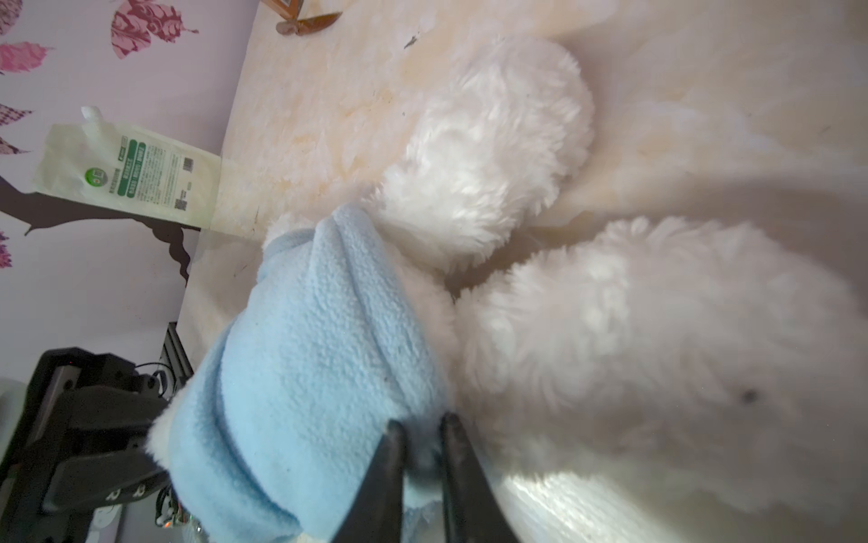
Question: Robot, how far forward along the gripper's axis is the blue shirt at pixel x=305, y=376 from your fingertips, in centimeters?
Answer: 0.7

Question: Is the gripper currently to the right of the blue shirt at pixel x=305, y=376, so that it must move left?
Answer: yes

